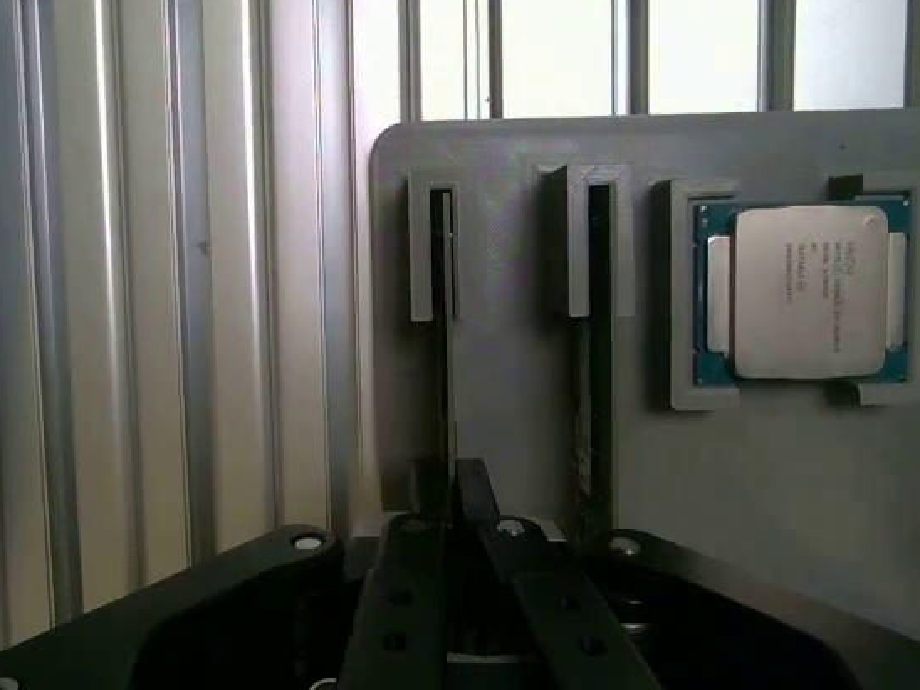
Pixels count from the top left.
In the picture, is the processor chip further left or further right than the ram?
Right.

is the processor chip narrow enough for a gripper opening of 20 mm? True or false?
False.

